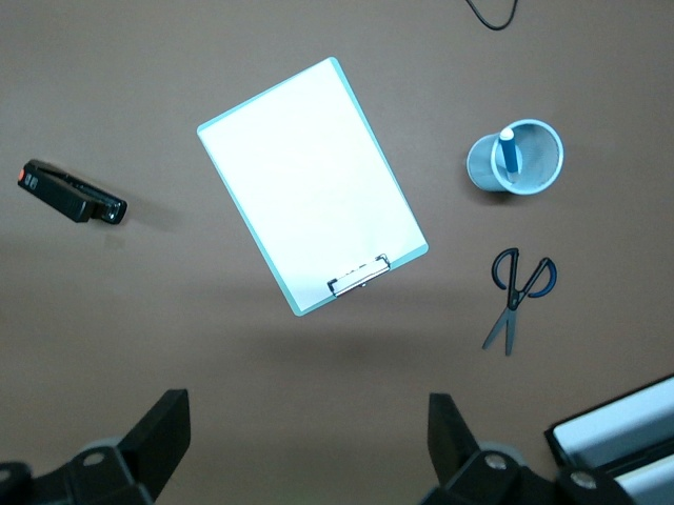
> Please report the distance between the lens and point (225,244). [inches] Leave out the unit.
23.5
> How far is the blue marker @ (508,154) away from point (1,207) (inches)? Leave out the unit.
27.9
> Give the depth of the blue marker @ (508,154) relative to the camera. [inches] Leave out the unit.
20.0
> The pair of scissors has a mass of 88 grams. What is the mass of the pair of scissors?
The pair of scissors has a mass of 88 grams.
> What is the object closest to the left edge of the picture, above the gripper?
It is a black stapler.
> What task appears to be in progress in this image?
Handling or tidying office supplies
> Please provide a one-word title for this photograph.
Stationery
